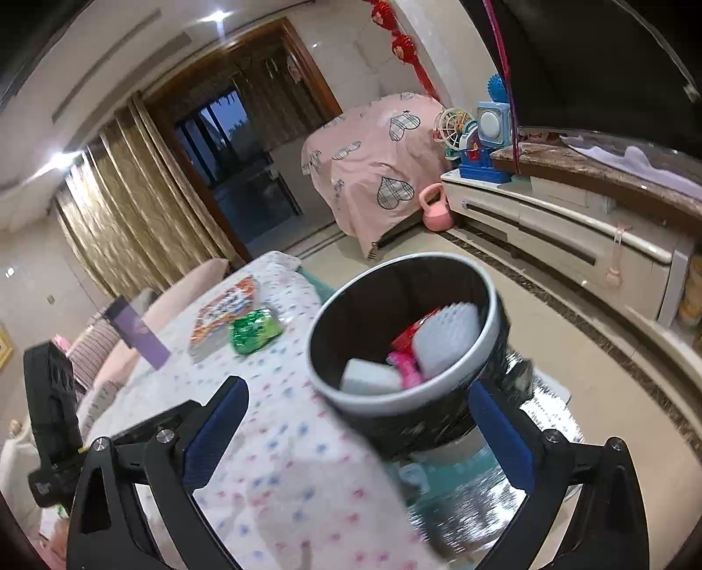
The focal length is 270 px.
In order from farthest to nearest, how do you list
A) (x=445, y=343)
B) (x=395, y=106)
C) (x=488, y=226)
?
(x=395, y=106) > (x=488, y=226) > (x=445, y=343)

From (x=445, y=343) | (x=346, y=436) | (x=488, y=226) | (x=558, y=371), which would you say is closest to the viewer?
(x=346, y=436)

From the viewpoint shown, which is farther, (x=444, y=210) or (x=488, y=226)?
(x=444, y=210)

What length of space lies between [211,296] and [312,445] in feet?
2.093

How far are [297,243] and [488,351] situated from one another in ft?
8.338

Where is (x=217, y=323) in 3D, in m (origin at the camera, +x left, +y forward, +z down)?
(0.258, 0.455, 0.043)

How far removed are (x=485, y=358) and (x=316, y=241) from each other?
2.235 m

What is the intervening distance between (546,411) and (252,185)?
12.596 ft

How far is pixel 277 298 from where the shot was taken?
1.558ft

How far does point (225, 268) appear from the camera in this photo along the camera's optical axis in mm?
2051

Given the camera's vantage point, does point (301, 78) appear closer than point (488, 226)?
No

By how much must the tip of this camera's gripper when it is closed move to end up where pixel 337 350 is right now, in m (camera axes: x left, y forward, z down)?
(0.024, 0.190, 0.022)

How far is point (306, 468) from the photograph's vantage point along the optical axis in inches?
7.71

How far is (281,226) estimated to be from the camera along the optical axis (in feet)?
11.420

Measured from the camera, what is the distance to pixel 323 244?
7.074ft

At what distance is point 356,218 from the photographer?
1386 millimetres

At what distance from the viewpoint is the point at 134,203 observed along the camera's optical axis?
1.708 metres

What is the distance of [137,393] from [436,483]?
2.177ft

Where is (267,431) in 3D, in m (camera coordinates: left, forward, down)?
(0.093, 0.247, 0.136)

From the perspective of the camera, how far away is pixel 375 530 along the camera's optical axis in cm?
13.4

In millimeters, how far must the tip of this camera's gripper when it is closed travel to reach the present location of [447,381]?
83

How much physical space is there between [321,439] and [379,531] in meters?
0.099

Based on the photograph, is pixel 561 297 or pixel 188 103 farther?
pixel 188 103

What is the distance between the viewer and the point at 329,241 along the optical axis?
7.072 feet

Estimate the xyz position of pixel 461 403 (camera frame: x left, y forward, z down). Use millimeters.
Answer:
(-80, 184, 78)

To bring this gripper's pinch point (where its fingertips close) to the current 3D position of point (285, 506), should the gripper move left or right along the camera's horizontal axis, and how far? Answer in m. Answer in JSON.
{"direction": "left", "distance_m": 0.060}

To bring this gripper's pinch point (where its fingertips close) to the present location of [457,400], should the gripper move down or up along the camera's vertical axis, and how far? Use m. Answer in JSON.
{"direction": "down", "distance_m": 0.039}
